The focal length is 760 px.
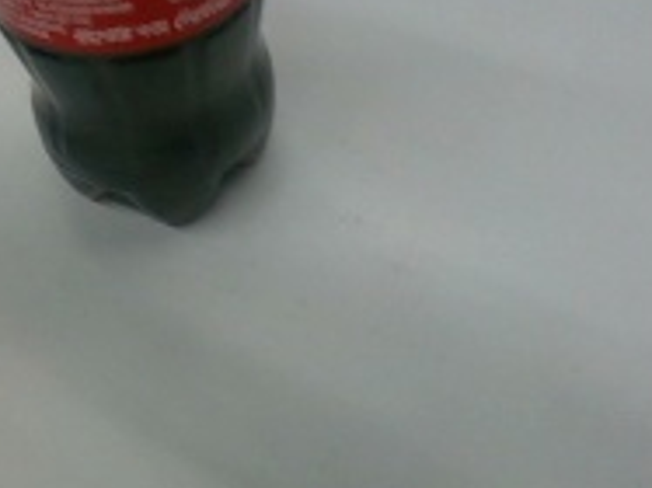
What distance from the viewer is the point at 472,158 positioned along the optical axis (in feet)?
0.74

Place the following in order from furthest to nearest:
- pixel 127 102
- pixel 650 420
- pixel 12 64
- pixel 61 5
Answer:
pixel 12 64 → pixel 650 420 → pixel 127 102 → pixel 61 5

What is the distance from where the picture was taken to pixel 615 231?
0.699ft

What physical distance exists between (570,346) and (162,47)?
0.398 ft

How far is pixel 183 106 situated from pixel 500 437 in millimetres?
104

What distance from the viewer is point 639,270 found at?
207mm

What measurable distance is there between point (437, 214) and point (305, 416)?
0.07 metres

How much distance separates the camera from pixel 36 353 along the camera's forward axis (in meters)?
0.19

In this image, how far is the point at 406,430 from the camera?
0.18m

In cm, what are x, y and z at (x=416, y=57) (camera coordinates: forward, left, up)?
(25.1, -3.0, 6.2)

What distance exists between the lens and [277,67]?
0.25m

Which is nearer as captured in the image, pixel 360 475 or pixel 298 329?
pixel 360 475

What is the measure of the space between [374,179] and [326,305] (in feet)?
0.14

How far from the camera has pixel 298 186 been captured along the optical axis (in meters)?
0.22

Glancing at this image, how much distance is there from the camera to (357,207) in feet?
0.71

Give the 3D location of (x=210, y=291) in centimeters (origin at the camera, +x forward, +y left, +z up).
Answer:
(19.8, 3.0, -1.2)

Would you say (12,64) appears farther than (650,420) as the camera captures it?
Yes

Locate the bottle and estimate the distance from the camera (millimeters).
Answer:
(127,15), 138 millimeters
